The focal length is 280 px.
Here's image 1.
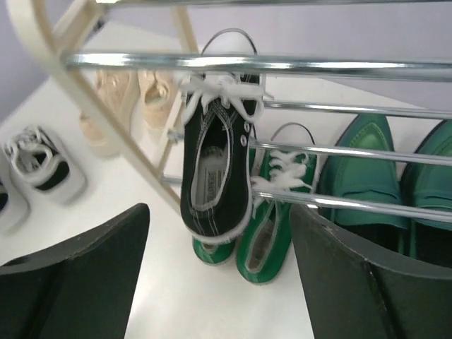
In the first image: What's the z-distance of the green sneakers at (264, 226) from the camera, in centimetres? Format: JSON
{"value_cm": 36.2}
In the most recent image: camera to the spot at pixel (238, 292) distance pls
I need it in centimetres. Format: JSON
{"value_cm": 41.1}
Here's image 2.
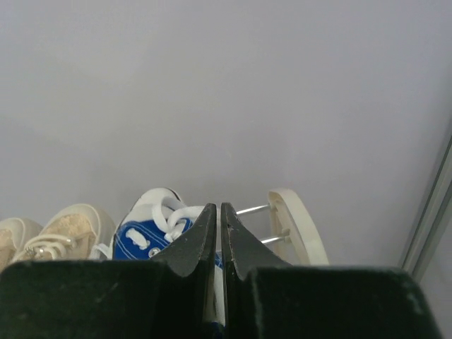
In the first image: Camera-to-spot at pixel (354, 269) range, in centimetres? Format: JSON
{"value_cm": 7.8}
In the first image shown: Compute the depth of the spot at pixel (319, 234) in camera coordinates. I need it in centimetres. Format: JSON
{"value_cm": 10.5}
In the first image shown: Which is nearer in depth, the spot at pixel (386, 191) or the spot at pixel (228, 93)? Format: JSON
{"value": "spot at pixel (228, 93)"}
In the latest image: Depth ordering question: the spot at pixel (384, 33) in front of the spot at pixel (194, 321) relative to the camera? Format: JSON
{"value": false}
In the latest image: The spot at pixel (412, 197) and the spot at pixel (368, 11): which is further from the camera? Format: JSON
{"value": "spot at pixel (412, 197)"}
